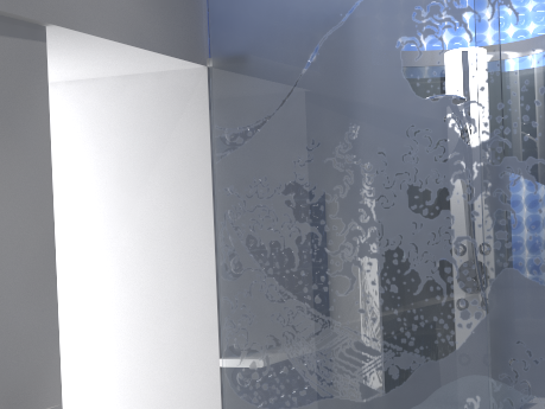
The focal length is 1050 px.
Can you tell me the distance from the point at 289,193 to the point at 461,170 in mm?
646

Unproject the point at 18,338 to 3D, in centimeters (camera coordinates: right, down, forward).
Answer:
(-70, 37, 294)

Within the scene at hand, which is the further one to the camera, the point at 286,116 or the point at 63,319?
the point at 63,319

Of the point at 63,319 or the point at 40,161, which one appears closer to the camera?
the point at 40,161

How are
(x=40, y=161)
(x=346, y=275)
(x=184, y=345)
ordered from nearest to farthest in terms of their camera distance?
(x=40, y=161) < (x=346, y=275) < (x=184, y=345)

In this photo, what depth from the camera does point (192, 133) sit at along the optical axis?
4015 mm

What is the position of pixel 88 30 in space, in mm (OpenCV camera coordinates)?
(-557, -530, 3268)

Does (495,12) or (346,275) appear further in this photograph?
(346,275)

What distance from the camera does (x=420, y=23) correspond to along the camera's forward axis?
142 inches

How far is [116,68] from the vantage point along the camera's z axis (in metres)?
3.96

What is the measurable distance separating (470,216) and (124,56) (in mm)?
1314

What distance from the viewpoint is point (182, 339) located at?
4039mm

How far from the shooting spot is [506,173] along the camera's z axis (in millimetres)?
3455

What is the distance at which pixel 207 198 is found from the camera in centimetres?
399

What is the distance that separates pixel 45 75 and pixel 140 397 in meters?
1.52

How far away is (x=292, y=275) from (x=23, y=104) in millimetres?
1235

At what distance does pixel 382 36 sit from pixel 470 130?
0.46 metres

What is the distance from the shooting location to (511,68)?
345 cm

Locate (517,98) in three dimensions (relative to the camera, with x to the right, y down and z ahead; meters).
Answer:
(0.81, -0.35, 3.44)

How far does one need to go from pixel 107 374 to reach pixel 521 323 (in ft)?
5.50

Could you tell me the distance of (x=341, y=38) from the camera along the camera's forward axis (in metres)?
3.74

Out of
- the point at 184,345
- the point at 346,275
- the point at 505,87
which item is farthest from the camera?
the point at 184,345

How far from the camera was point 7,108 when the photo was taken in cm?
295
